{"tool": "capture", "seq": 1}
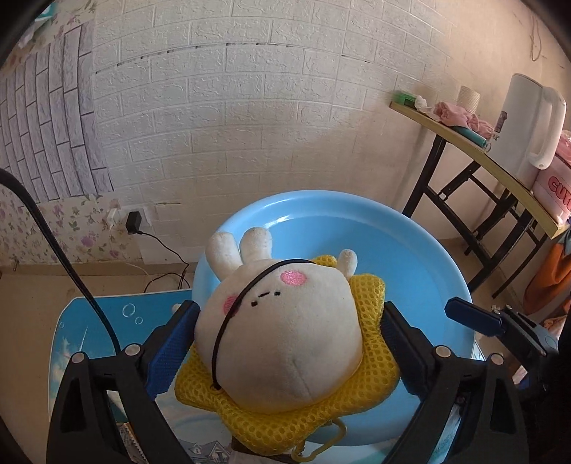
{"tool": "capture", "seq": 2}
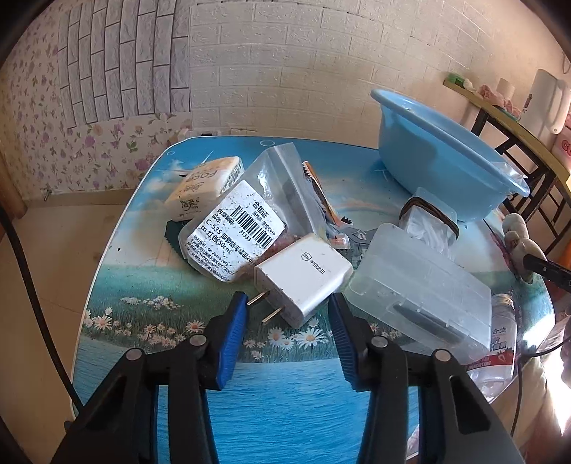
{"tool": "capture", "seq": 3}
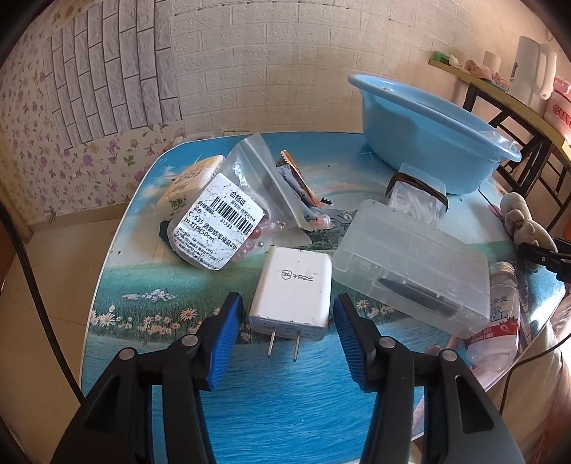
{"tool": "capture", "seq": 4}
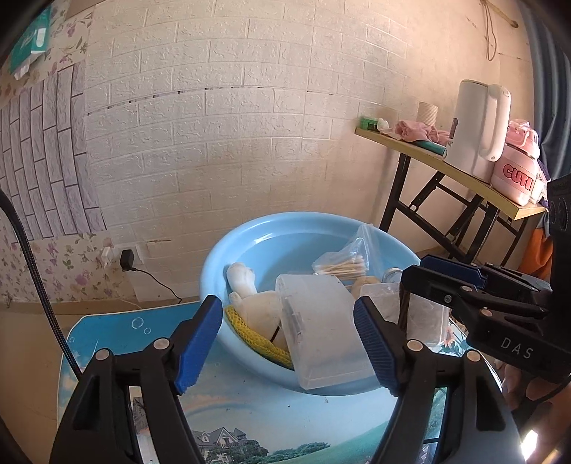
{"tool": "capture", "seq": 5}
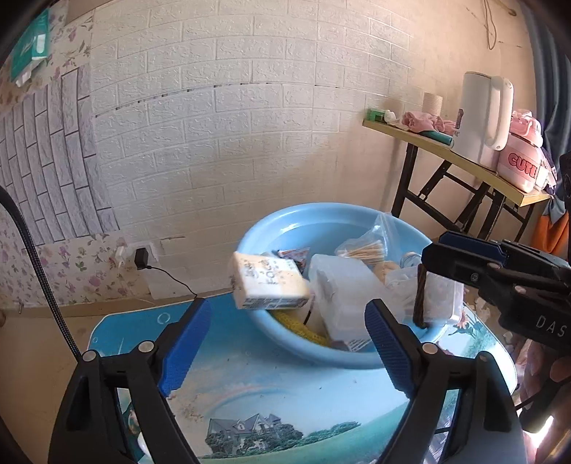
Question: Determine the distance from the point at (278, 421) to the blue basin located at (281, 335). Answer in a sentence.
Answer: In the real scene, the point at (278, 421) and the blue basin located at (281, 335) are separated by 108 millimeters, point to point.

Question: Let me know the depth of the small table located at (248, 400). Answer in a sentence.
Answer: In camera coordinates, the small table located at (248, 400) has a depth of 178 millimeters.

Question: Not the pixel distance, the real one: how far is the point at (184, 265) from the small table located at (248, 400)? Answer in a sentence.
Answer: The real-world distance between the point at (184, 265) and the small table located at (248, 400) is approximately 704 millimeters.

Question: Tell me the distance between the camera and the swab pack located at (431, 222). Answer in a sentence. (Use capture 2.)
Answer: Measured from the camera, the swab pack located at (431, 222) is 158 millimeters away.

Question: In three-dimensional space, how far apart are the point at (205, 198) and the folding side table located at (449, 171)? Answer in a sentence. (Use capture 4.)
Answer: The distance separating the point at (205, 198) and the folding side table located at (449, 171) is roughly 673 millimeters.

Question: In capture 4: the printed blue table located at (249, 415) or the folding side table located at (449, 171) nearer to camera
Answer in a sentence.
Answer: The printed blue table located at (249, 415) and the folding side table located at (449, 171) differ in depth, and the closer of them is the printed blue table.

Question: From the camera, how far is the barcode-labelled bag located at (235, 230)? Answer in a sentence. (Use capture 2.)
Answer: The z-distance from the camera to the barcode-labelled bag located at (235, 230) is 114 millimeters.

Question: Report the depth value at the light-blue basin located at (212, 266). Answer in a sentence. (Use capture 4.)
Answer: Relative to the camera, the light-blue basin located at (212, 266) sits at a depth of 213 millimeters.

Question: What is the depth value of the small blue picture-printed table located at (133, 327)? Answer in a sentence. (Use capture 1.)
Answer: From the lens, the small blue picture-printed table located at (133, 327) is about 195 millimeters away.

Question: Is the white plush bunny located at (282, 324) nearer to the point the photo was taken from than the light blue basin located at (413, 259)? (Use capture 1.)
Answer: Yes

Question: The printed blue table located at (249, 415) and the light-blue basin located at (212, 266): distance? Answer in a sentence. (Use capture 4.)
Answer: The light-blue basin located at (212, 266) lies at a distance from the printed blue table located at (249, 415) of about 157 millimeters.

